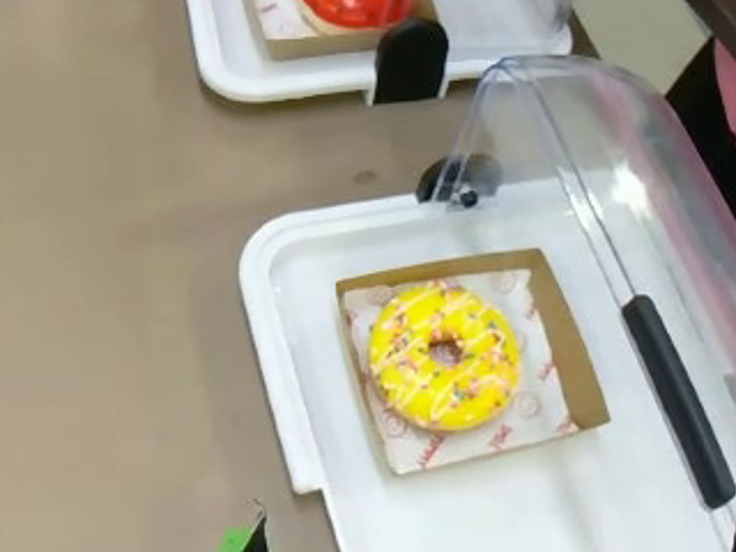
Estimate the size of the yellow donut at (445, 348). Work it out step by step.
Real span: about 9.3 cm
Opposite edges: (445, 284), (445, 431)
Span in pixels = 431 - 284 = 147 px
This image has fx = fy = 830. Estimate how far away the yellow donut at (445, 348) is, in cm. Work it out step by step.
Distance = focal length * real span / span in pixels = 830 * 9.3 / 147 = 52.5 cm
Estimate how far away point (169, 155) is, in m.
0.557
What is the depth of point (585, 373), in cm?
52.1
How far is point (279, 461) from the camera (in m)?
0.479
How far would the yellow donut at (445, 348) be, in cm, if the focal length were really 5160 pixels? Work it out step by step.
Distance = focal length * real span / span in pixels = 5160 * 9.3 / 147 = 326.4 cm
